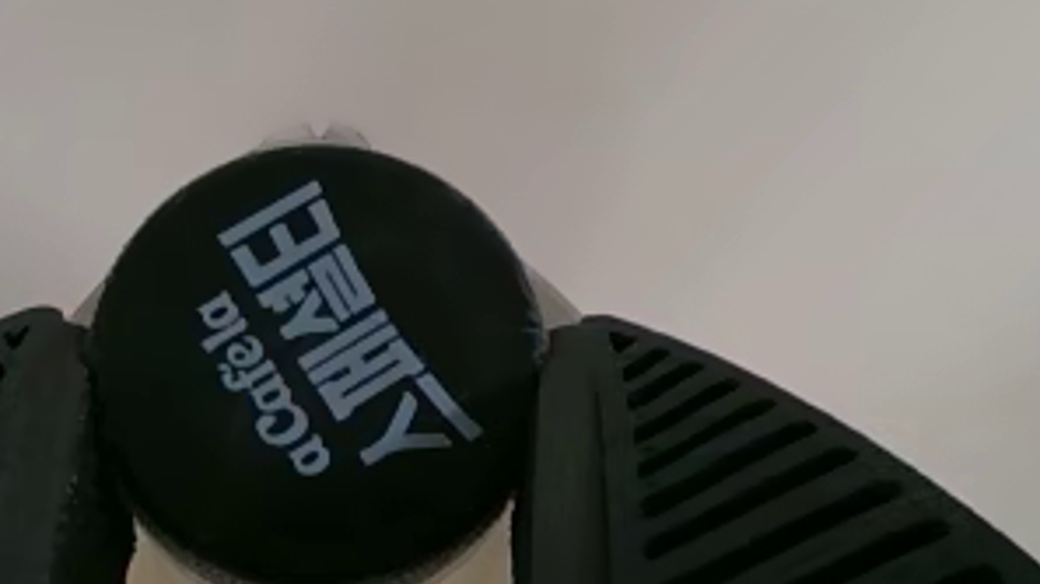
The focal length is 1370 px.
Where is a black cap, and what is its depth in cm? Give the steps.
Pixel: (316, 323)
Endpoints: (96, 372), (537, 372)
Apparent size = 537 - 96 = 441 px
True size ≈ 3.8 cm
Distance from the camera = focal length × true size / apparent size = 1370 × 3.8 / 441 = 11.8 cm
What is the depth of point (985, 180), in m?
0.38
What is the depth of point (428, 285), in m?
0.12
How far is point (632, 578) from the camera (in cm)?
9.0
